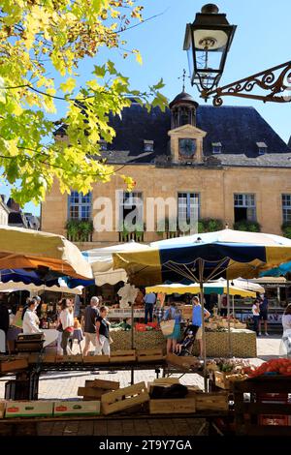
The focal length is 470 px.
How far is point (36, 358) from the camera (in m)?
6.81
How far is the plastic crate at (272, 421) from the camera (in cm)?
449.6
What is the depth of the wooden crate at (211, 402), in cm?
481.6
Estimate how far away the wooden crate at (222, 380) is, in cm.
548.8
